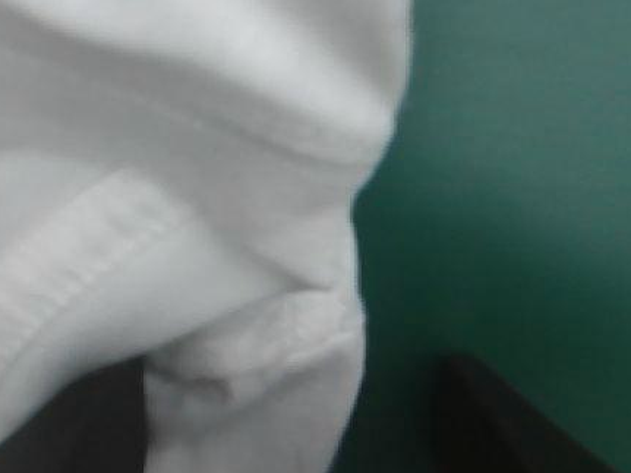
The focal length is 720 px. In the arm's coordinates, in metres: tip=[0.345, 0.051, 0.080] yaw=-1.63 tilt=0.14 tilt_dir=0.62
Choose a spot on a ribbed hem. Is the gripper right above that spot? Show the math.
Ribbed hem: at (53, 276)
Going straight down, the gripper lands at: (293, 409)
Gap right in the picture ≈ -0.035 m
Gap up in the picture ≈ 0.026 m
Picture right, in the arm's axes = (cos(yaw), sin(yaw)) = (cos(-1.63), sin(-1.63)) = (-0.059, -0.998)
Picture up, in the arm's axes = (-sin(yaw), cos(yaw)) = (0.998, -0.059)
Move = gap right × picture right + gap up × picture up = -0.035 × (-0.059, -0.998) + 0.026 × (0.998, -0.059) = (0.028, 0.033) m
Goal = tip + move = (0.345, 0.051) + (0.028, 0.033) = (0.373, 0.084) m
Length of the move = √(0.028² + 0.033²) = 0.043 m
Lined up (within 0.02 m)? 0.043 ≥ 0.02, so no
